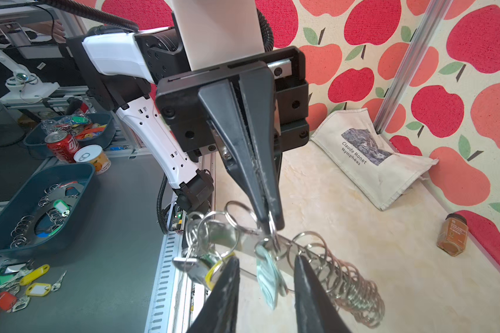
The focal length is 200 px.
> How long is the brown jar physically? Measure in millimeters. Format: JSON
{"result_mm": 111}
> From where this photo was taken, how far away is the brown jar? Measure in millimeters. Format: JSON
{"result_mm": 509}
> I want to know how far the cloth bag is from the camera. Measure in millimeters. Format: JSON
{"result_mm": 619}
